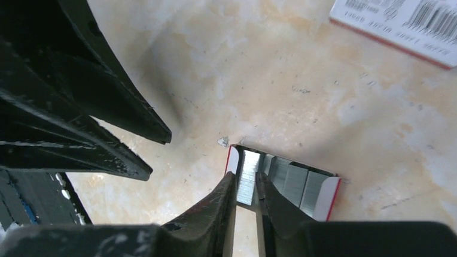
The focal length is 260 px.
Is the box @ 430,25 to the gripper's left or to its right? Right
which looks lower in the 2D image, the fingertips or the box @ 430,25 The fingertips
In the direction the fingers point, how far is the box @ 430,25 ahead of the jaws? About 4 centimetres
